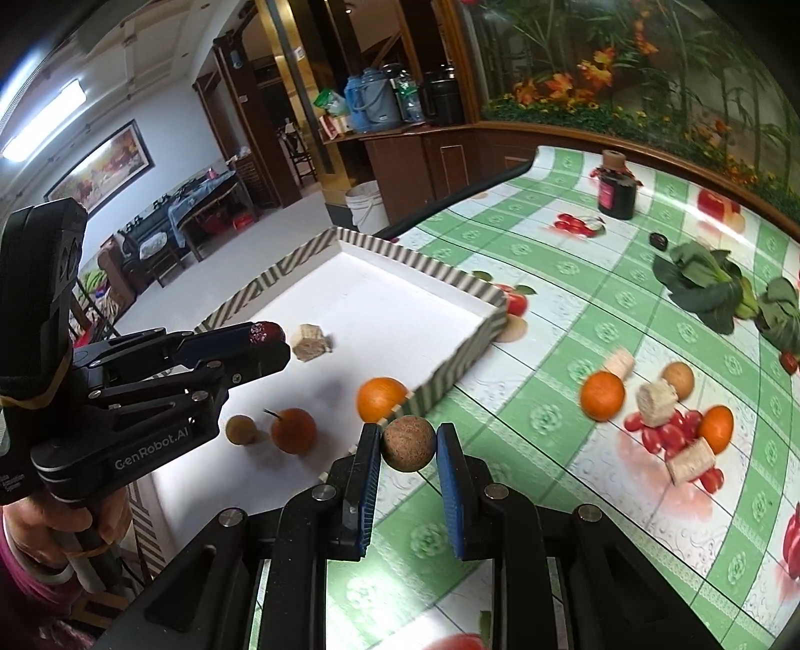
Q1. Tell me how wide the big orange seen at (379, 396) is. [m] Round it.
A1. 0.03 m.

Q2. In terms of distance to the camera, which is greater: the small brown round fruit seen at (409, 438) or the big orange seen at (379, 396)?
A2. The big orange.

